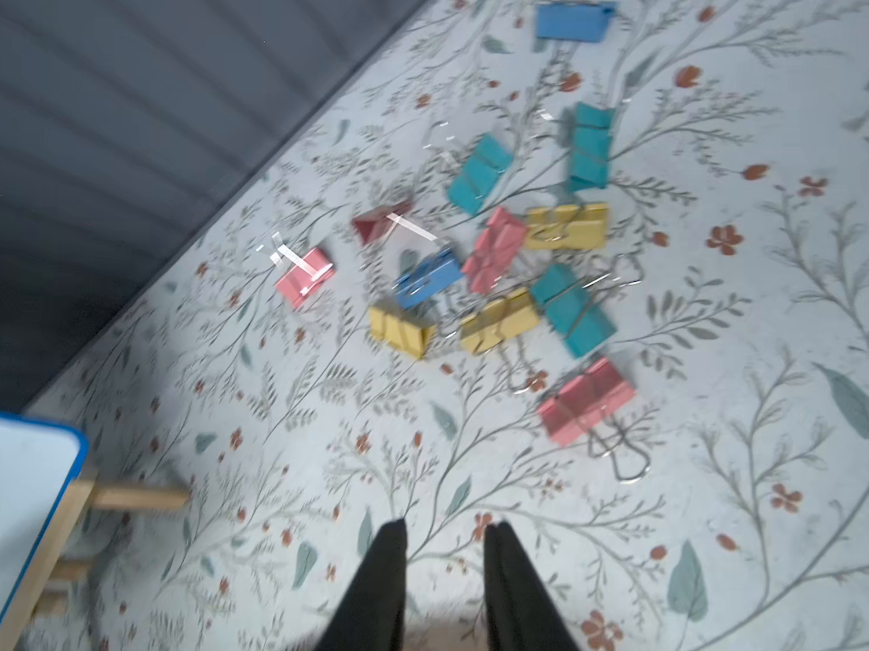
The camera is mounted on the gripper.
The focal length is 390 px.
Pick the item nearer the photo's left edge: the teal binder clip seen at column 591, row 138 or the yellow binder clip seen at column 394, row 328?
the yellow binder clip
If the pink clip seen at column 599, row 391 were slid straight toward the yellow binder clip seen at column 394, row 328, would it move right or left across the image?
left
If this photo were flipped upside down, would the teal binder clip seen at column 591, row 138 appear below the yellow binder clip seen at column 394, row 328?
yes
